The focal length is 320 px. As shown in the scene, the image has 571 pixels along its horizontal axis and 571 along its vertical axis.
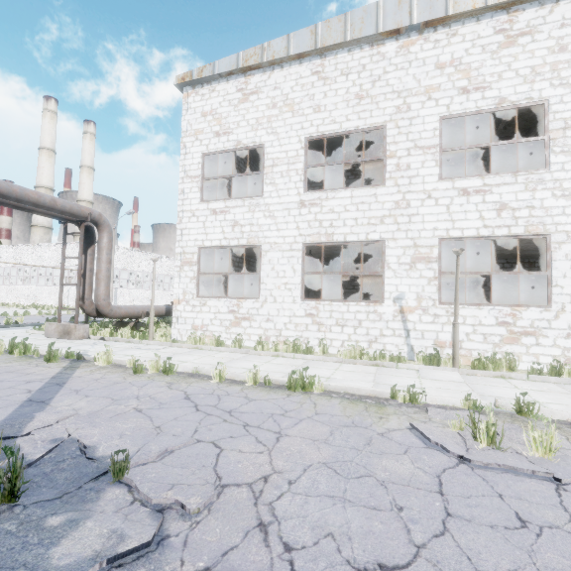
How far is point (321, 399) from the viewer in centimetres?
584

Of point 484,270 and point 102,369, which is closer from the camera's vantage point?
point 102,369

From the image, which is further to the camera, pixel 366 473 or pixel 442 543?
pixel 366 473

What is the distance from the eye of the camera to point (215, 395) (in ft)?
19.2

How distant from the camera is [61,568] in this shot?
197cm

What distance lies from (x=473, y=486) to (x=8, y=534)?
398 cm

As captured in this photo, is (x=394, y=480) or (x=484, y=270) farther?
(x=484, y=270)

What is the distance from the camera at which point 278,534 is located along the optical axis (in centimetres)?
242

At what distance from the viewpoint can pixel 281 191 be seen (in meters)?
12.0

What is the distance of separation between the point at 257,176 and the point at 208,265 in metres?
8.29

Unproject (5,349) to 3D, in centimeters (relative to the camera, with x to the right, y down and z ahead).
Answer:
(-870, 198, 964)

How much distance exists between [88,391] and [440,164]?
37.3ft

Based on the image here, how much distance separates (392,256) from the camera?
10.6 metres

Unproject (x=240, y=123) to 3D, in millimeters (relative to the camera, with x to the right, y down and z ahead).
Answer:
(-1851, -6571, 12768)

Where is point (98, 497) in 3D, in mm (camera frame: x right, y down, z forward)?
(-1651, 1864, 2769)

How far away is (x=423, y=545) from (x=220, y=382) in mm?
4965

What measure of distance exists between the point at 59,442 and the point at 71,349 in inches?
308

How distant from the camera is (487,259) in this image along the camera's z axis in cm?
1781

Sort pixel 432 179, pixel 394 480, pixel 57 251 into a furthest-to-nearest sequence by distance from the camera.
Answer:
pixel 57 251 > pixel 432 179 > pixel 394 480

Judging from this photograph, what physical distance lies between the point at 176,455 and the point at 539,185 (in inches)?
452

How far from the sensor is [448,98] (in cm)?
1031

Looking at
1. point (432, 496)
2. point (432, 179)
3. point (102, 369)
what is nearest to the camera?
point (432, 496)

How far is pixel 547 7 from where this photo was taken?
958 centimetres
